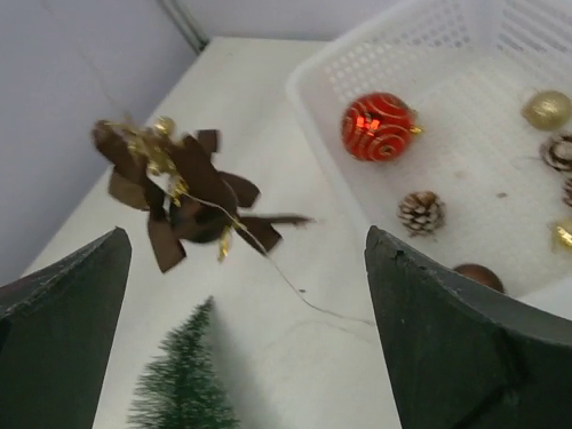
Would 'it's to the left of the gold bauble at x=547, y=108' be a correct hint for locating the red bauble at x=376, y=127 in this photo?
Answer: Yes.
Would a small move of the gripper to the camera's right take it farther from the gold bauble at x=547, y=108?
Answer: No.
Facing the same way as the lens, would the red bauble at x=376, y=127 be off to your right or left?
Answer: Right.
